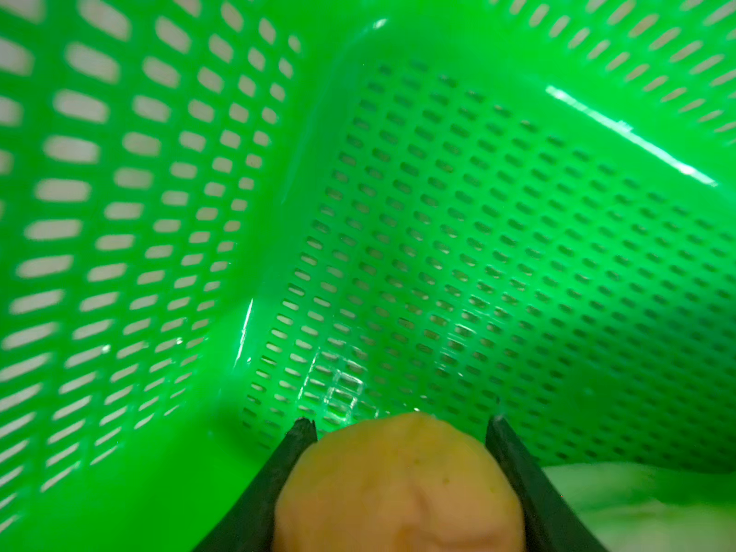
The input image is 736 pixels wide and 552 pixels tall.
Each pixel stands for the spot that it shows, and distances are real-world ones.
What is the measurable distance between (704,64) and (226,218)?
0.151 metres

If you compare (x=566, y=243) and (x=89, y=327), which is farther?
(x=566, y=243)

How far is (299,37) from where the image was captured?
9.4 cm

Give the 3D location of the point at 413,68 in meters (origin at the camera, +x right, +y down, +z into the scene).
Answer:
(0.017, -0.069, 0.106)

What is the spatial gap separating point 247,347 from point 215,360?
0.040 feet

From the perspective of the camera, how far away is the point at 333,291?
12.8 cm

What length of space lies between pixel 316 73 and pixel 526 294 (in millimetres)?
112

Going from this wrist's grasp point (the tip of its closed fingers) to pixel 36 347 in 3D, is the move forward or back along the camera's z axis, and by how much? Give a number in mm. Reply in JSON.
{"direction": "back", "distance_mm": 21}

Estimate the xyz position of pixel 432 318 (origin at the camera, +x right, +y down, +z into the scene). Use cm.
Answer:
(2.8, 1.6, 12.9)

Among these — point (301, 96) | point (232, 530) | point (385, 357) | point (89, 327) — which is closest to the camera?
point (232, 530)

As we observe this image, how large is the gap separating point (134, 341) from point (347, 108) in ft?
0.320

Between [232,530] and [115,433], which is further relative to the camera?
[115,433]

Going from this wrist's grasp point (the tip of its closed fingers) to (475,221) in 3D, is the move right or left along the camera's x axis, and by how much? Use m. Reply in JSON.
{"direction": "right", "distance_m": 0.035}

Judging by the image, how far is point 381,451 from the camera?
0.066 metres

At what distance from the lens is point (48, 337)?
76 mm

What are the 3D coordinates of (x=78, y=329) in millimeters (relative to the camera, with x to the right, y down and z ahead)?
(-69, 12, 82)

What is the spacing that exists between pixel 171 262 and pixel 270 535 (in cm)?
7.1

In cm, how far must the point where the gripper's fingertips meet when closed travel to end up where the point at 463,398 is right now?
5.4

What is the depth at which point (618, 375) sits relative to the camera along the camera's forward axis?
0.129m

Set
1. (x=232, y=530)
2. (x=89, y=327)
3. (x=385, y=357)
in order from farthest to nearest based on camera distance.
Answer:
(x=385, y=357) → (x=89, y=327) → (x=232, y=530)

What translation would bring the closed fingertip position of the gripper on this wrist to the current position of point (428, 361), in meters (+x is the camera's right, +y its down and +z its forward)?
(0.019, -0.012, 0.037)

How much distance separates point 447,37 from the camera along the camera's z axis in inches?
4.03

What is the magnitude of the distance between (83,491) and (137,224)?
3.34 inches

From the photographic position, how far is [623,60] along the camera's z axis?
0.088m

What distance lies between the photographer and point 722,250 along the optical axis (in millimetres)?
113

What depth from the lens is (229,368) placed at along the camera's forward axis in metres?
0.140

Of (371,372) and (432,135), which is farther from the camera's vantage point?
(371,372)
